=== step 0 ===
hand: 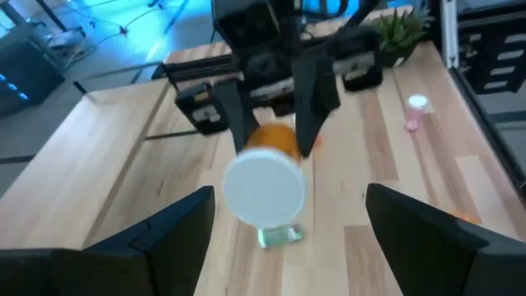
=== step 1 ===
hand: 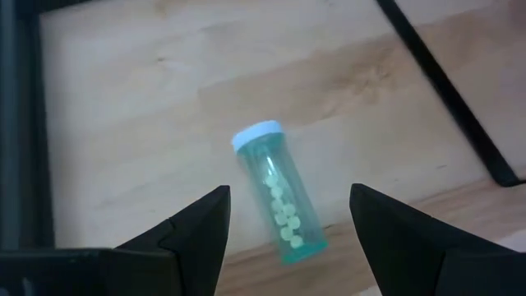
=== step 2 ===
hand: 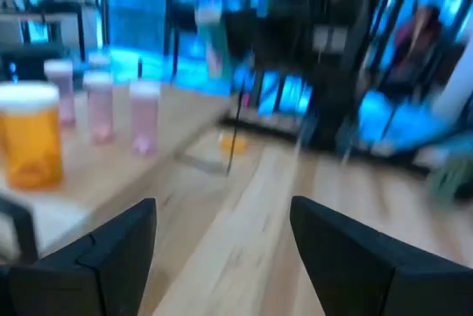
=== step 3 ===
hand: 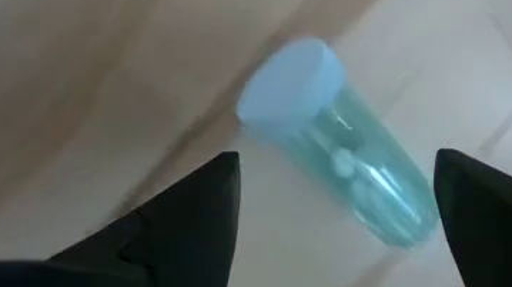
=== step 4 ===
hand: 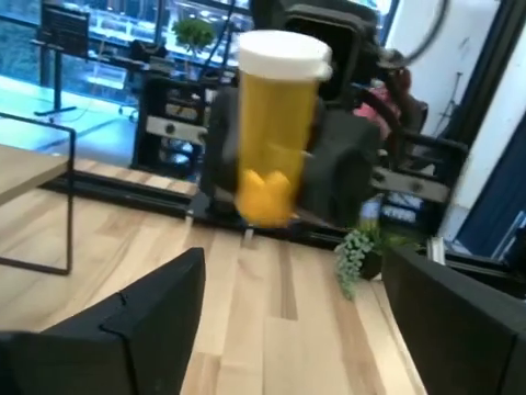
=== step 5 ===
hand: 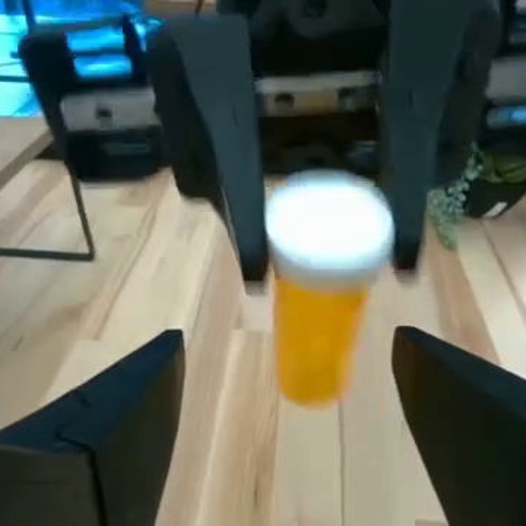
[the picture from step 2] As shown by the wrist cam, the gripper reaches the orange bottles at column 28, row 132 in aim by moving up.
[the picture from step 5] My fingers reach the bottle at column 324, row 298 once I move 0.7 cm to the right, 1.4 cm up and 0.4 cm back.
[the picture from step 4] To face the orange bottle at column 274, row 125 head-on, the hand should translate 0.6 cm to the left and 4.0 cm up.
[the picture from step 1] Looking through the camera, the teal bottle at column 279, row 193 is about 13.4 cm away.
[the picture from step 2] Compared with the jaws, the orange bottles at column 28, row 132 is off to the left.
